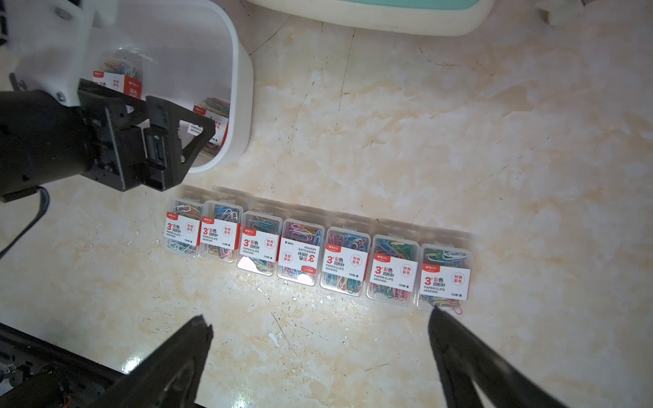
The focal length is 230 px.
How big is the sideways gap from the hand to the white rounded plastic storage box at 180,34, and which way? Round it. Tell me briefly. 7 inches left to line up with the white rounded plastic storage box at 180,34.
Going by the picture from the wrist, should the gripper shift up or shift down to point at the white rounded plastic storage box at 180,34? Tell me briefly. Camera frame says up.
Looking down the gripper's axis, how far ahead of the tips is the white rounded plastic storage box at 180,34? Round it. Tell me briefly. That'd be 11 inches.
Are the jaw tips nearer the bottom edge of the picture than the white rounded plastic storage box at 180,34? Yes.
